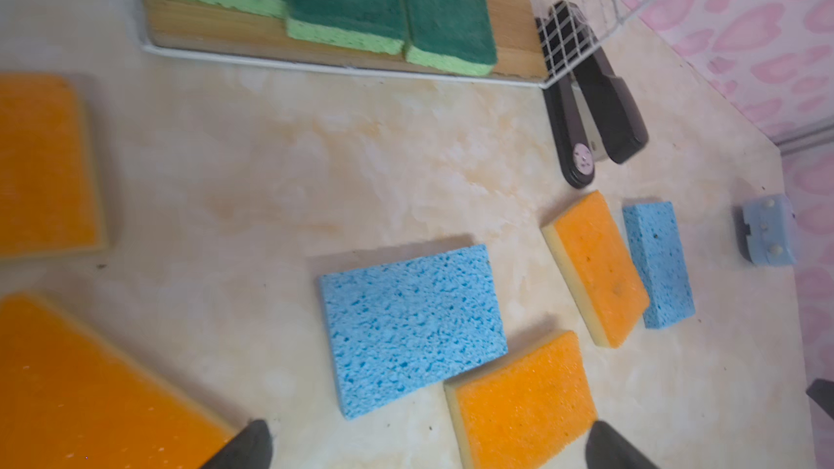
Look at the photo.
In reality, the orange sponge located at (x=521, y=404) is 7.4 cm wide.
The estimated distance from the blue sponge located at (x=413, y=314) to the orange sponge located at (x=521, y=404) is 9.9 cm.
